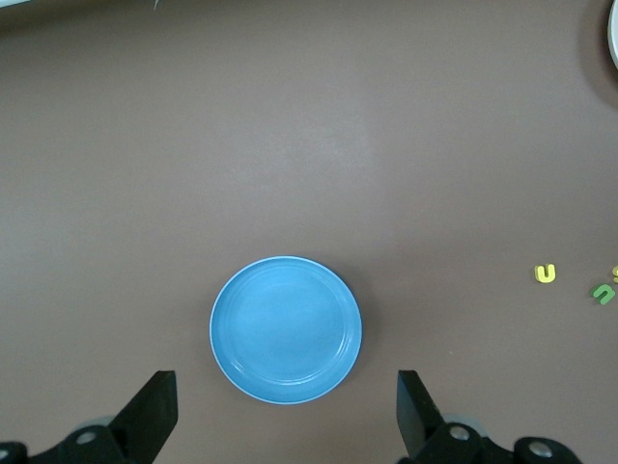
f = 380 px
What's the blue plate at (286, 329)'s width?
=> 20 cm
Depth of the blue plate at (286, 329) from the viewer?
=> 51 cm
